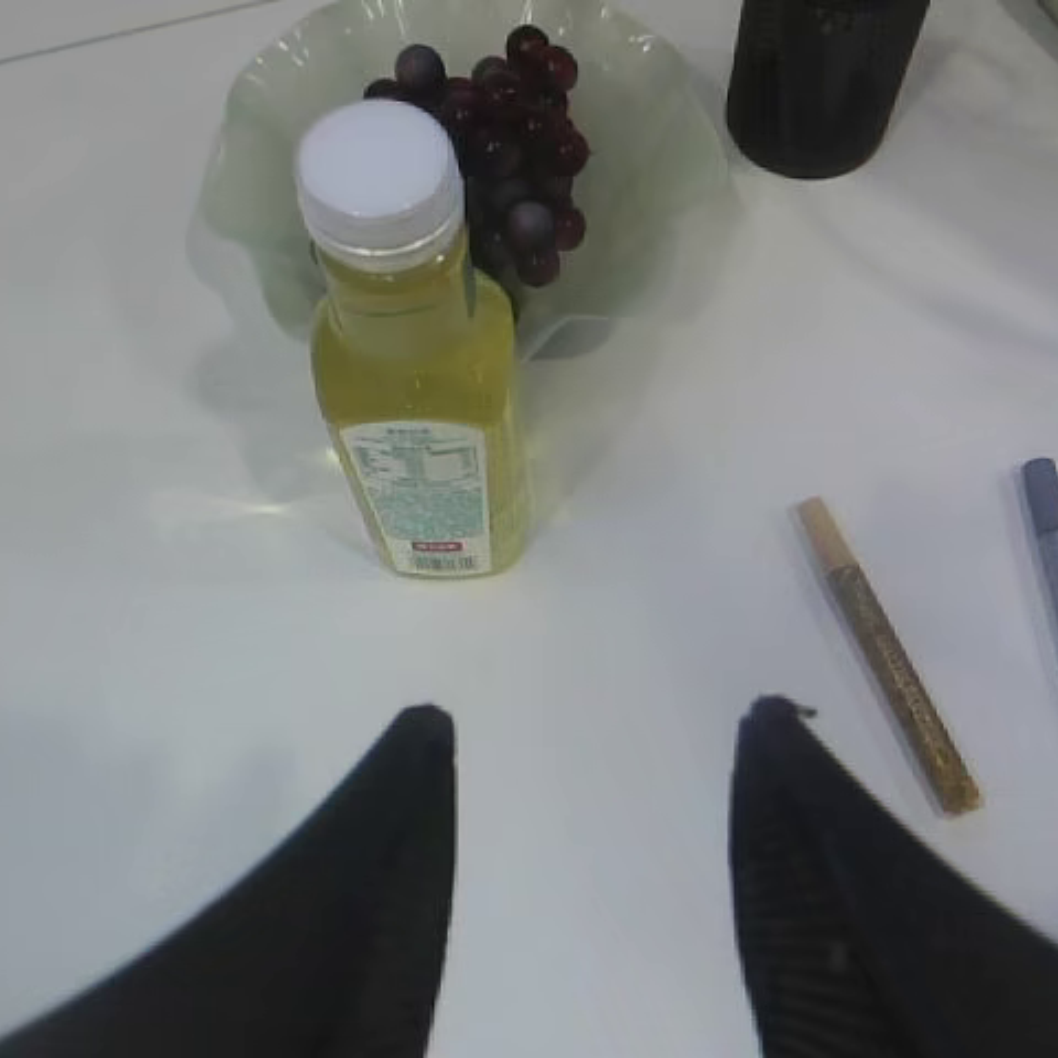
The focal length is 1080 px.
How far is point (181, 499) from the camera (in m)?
0.448
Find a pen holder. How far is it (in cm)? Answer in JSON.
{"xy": [821, 65], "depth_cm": 47.0}
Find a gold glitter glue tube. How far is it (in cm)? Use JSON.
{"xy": [884, 651], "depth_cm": 41.0}
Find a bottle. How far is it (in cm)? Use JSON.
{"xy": [413, 329], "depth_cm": 29.9}
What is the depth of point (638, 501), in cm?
44.9
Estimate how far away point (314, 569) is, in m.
0.434
